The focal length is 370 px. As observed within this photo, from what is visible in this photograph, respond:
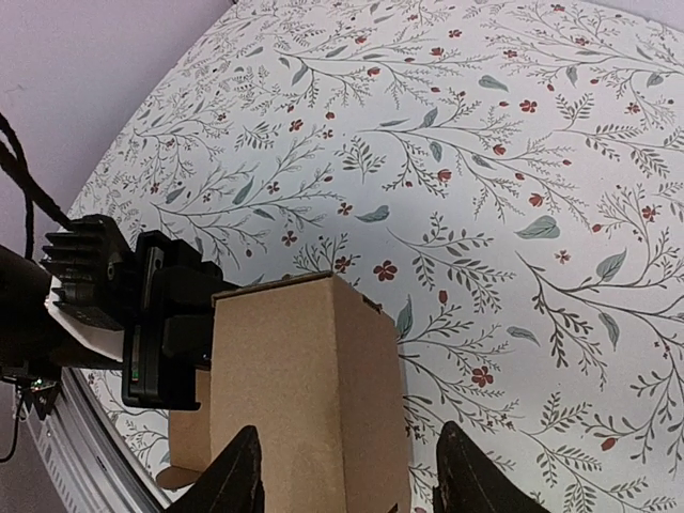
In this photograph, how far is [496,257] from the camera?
9.70 inches

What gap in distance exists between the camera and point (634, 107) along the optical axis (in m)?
0.244

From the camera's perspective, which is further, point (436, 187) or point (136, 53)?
point (136, 53)

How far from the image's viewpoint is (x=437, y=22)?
36.9cm

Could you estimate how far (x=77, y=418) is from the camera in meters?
0.329

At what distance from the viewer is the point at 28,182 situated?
10.5cm

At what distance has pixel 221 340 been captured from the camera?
144mm

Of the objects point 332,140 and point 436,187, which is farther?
point 332,140

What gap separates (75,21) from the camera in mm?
419

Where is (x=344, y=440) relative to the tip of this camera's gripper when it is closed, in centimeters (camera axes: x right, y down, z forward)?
(-0.1, 1.1, 2.0)

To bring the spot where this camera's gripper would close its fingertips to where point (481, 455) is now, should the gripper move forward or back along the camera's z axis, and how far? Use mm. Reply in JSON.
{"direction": "back", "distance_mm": 22}

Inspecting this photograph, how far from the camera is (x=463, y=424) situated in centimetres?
21.1

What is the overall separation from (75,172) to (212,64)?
0.325 m

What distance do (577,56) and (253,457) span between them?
42.3 cm

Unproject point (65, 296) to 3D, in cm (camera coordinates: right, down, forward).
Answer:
(-9.8, 1.5, 10.2)

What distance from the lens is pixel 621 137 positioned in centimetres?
24.0

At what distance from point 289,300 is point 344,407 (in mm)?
46

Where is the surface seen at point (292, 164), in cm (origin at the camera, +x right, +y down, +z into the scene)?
(-5.0, -8.9, 35.0)

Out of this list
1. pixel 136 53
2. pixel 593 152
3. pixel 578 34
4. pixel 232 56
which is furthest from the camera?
pixel 136 53

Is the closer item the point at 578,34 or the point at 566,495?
the point at 566,495

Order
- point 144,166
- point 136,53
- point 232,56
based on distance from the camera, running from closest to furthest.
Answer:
1. point 144,166
2. point 232,56
3. point 136,53

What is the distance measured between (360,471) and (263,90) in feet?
1.421

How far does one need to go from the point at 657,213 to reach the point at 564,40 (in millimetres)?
221

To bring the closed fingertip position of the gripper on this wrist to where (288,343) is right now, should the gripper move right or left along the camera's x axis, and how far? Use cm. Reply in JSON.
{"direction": "left", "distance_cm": 2.2}

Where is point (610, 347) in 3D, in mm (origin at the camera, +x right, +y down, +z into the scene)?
(178, 62, 192)

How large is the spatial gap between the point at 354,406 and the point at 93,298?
0.332 feet

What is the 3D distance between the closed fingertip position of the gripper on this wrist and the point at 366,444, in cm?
4.4
